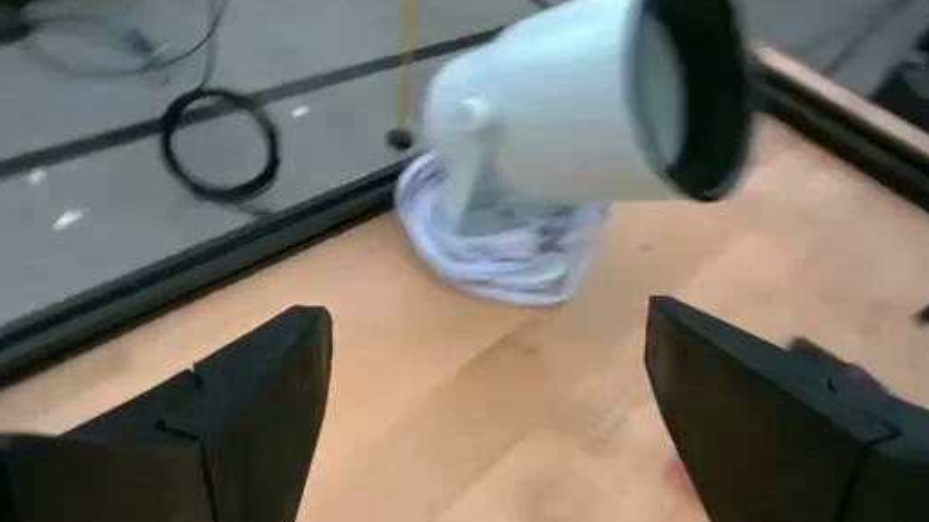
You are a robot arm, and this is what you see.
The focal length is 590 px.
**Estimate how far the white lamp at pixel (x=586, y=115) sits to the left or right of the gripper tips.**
Right by 2.2 in

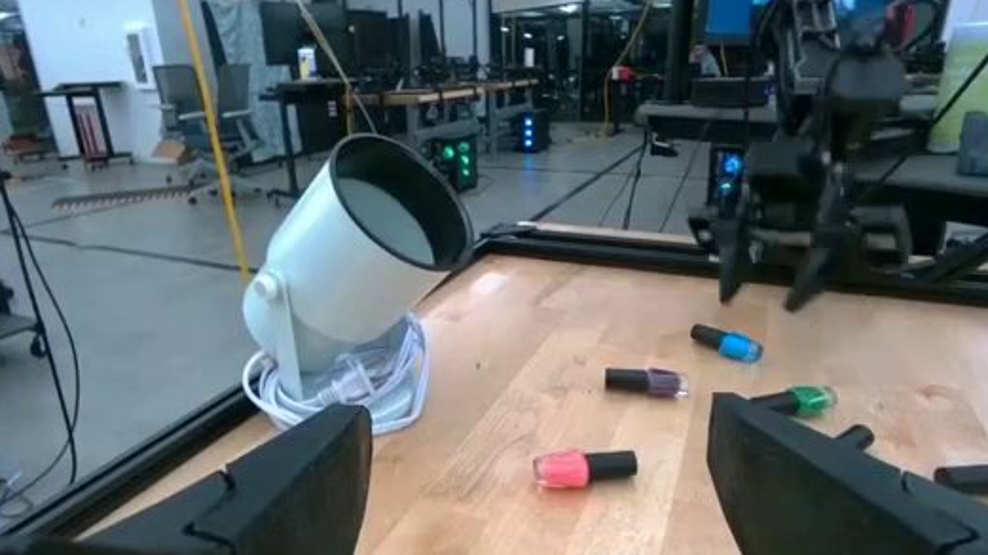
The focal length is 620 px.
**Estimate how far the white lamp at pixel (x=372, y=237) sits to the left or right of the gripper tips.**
Left by 2.9 in

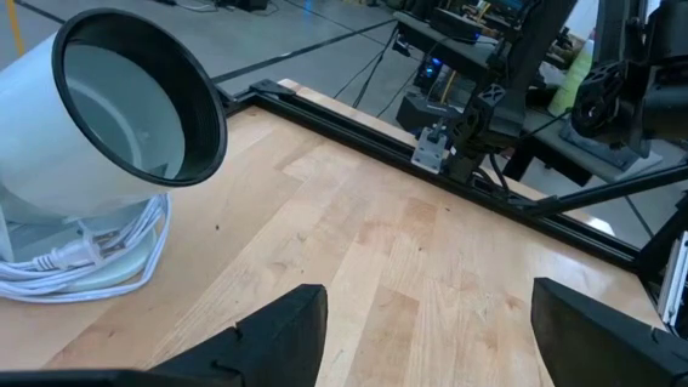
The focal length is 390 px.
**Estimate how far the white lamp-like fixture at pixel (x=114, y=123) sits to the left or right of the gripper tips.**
Left by 8.8 in

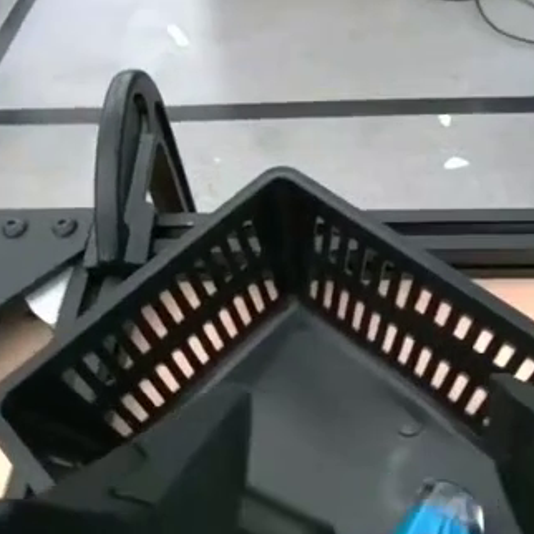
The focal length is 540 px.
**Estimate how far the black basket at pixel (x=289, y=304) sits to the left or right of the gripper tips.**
Left by 0.8 in

